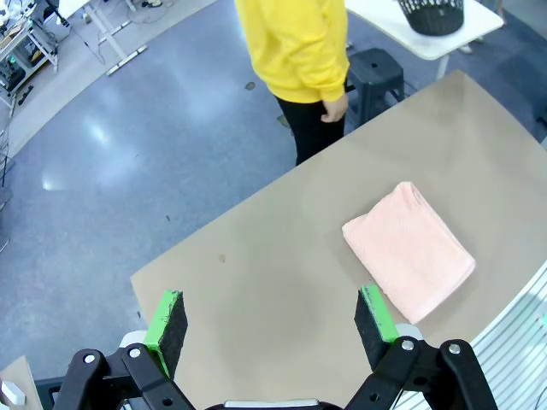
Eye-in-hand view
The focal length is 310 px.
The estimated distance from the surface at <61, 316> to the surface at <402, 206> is 2.240 m.
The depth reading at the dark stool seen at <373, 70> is 1.442 m.
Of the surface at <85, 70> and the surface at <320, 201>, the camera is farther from the surface at <85, 70>.
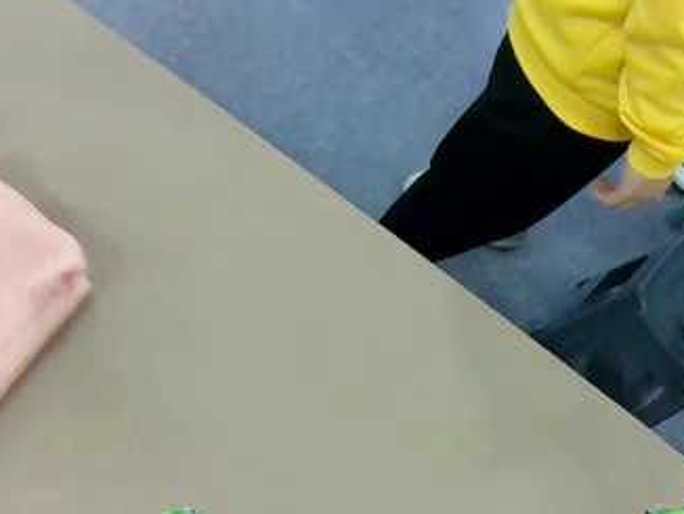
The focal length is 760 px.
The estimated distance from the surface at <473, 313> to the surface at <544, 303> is 1.075 m.
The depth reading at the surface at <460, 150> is 1.074 m.
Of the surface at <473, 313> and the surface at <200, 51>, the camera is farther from the surface at <200, 51>.
